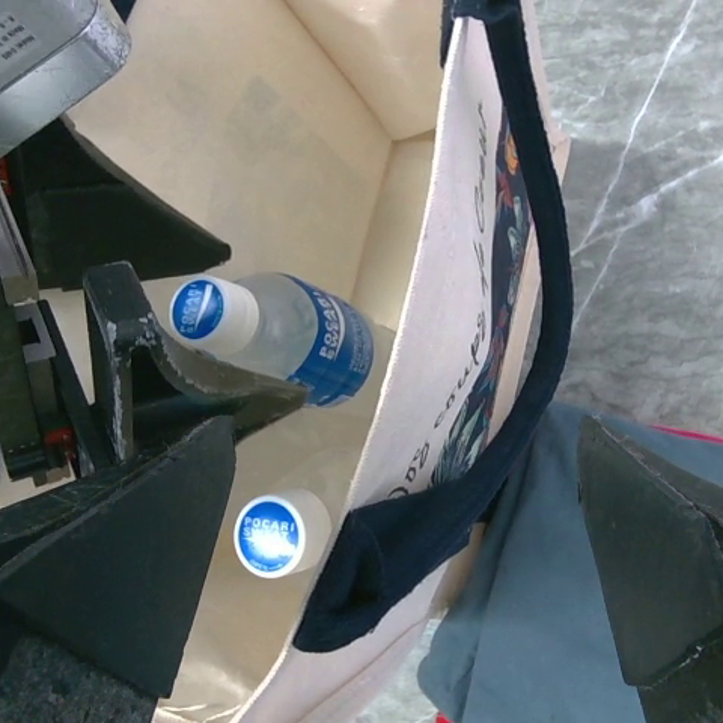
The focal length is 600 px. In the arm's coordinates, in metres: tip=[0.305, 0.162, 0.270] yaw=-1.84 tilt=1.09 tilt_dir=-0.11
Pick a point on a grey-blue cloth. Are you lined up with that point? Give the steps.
Grey-blue cloth: at (523, 648)
Going straight down, the gripper lands at: (492, 449)
Gap right in the image ≈ -0.006 m, after correcting for the viewing angle (in raw pixels, the point is right of the landing spot)
Gap up in the image ≈ -0.107 m
Image right, in the arm's axes = (cos(yaw), sin(yaw)) = (cos(-1.84), sin(-1.84)) = (-0.266, -0.964)
Image up, in the arm's axes = (-sin(yaw), cos(yaw)) = (0.964, -0.266)
Move = gap right × image right + gap up × image up = -0.006 × (-0.266, -0.964) + (-0.107) × (0.964, -0.266) = (-0.102, 0.034) m
New position = tip + move = (0.305, 0.162) + (-0.102, 0.034) = (0.203, 0.196) m
Length of the move = √((-0.102)² + 0.034²) = 0.108 m
Lined up (within 0.02 m)? 0.108 ≥ 0.02, so no
